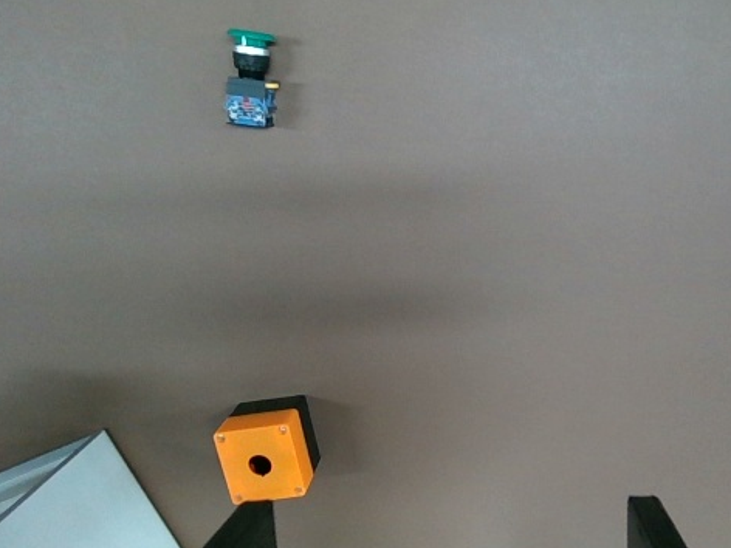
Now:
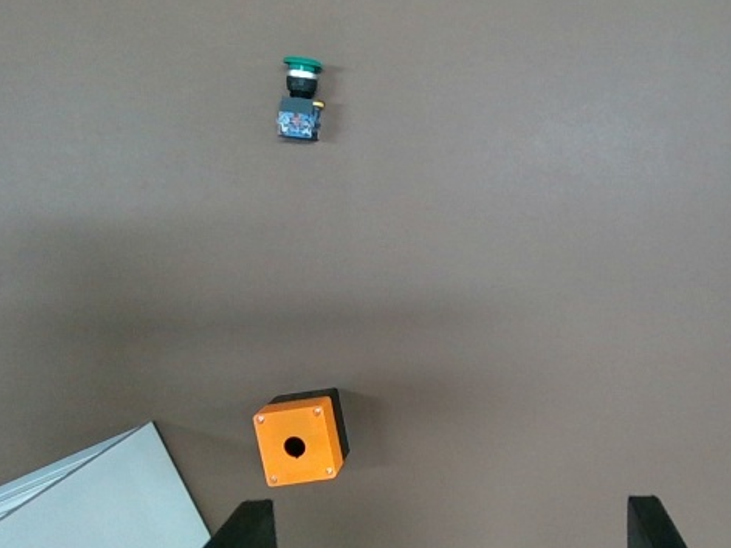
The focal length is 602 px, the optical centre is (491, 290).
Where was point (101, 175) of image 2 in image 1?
[21, 161]
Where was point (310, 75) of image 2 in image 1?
[261, 51]
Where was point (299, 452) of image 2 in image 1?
[265, 470]
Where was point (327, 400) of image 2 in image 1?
[294, 414]
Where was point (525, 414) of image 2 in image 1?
[507, 421]
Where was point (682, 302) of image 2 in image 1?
[678, 308]
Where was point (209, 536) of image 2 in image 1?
[175, 543]
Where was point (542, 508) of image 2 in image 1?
[523, 513]
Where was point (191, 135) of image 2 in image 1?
[125, 116]
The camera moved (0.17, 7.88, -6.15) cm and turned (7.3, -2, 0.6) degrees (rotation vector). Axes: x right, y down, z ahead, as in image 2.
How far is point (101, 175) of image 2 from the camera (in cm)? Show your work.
Match in image 1: (21, 161)
Lens distortion: small
With the camera's turn undone = (21, 161) rotated by (-7.3, 2, -0.6) degrees = (61, 246)
Disparity in y = 246 − 175 = 71 px
Pixels from centre = 246 − 290 = -44 px
Depth = (focal length × move down − pixels from centre × move ahead) ÷ disparity = (602 × 7.88 − (-44) × (-6.15)) ÷ 71 = (4743.76 − 270.6) ÷ 71 = 4473.16 ÷ 71 = 63.0 cm
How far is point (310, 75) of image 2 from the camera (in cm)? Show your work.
Match in image 1: (261, 51)
Lens distortion: small
With the camera's turn undone = (261, 51) rotated by (-7.3, 2, -0.6) degrees = (291, 140)
Disparity in y = 140 − 75 = 65 px
Pixels from centre = 140 − 290 = -150 px
Depth = (focal length × move down − pixels from centre × move ahead) ÷ disparity = (602 × 7.88 − (-150) × (-6.15)) ÷ 65 = (4743.76 − 922.5) ÷ 65 = 3821.26 ÷ 65 = 58.8 cm
